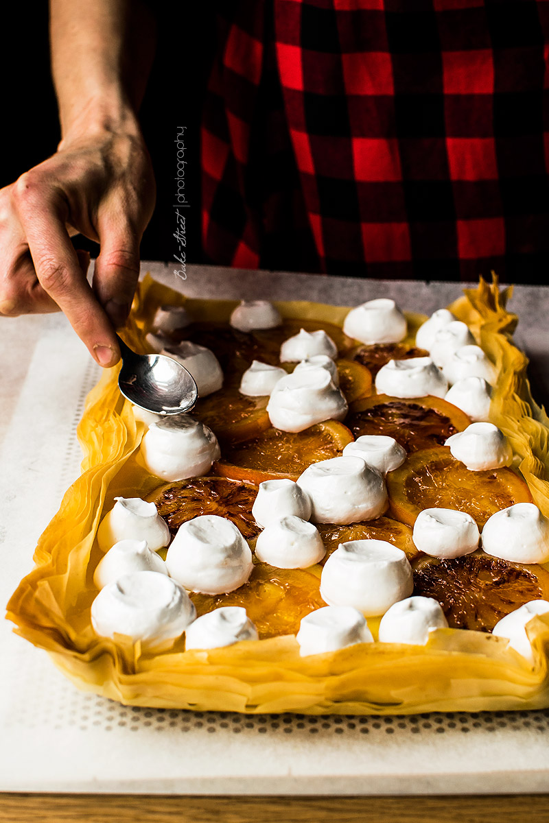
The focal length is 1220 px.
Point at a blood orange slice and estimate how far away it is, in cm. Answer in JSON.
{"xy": [450, 486], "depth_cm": 64.0}
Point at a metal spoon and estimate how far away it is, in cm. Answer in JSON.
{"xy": [156, 382], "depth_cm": 68.1}
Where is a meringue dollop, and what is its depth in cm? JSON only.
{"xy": [143, 610], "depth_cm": 52.9}
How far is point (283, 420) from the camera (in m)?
0.68
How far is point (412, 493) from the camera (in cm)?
63.1
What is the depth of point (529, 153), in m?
0.82
